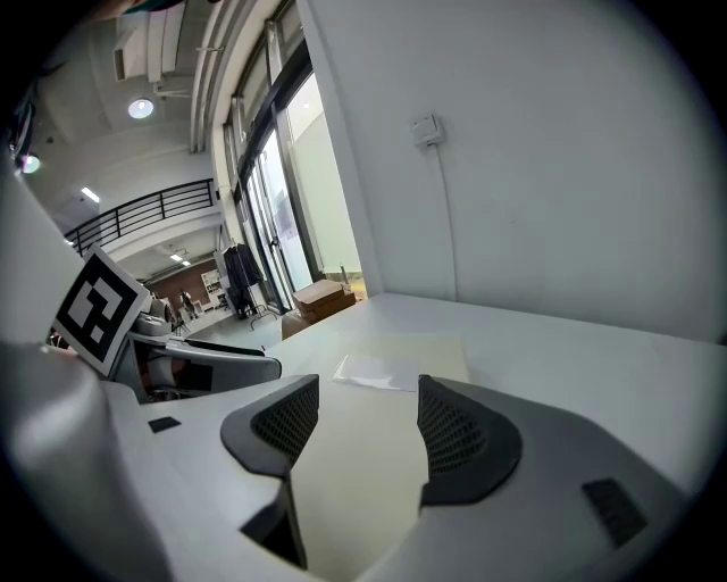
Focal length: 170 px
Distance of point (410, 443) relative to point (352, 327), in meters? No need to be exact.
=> 0.35 m
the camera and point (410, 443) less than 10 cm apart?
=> no
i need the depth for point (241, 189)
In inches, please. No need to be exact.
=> 89 in
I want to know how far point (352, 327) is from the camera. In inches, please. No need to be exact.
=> 19 in
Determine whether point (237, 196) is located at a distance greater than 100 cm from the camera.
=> yes
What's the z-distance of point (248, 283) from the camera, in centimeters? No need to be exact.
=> 245 cm
